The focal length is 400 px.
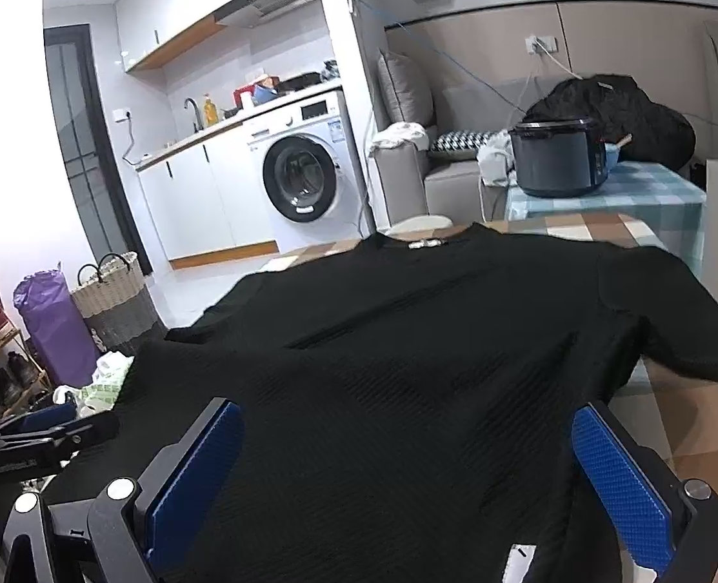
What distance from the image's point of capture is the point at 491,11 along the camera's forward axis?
226.2 cm

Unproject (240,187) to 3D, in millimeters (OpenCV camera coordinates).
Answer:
(-944, -804, 2946)

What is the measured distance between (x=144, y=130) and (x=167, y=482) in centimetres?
421.1

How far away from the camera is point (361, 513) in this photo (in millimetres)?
234

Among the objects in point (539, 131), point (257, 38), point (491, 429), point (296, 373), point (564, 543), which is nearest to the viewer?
point (564, 543)

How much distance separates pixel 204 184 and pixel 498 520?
332.7 centimetres

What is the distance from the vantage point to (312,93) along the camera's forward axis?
7.461 feet

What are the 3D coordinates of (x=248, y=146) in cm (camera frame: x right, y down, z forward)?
(-79.7, -101.0, 257.8)

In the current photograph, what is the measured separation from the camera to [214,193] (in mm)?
3057

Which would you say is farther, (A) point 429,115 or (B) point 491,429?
(A) point 429,115

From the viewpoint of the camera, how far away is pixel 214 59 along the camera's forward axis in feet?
10.075

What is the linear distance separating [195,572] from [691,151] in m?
2.257

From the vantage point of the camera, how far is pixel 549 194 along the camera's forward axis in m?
1.116

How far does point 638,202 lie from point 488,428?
1045 millimetres

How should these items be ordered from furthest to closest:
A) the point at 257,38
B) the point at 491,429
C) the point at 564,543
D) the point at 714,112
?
1. the point at 257,38
2. the point at 714,112
3. the point at 491,429
4. the point at 564,543

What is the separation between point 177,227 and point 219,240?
504 millimetres

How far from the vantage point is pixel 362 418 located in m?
0.315

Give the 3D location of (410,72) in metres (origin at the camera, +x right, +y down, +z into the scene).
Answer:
(0.294, -1.400, 2.242)

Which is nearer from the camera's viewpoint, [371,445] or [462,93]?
[371,445]

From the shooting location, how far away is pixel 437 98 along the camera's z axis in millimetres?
2594

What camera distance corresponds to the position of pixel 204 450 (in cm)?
9.3

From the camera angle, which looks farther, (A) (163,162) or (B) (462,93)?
(A) (163,162)

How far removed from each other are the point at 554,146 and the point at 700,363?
3.249ft
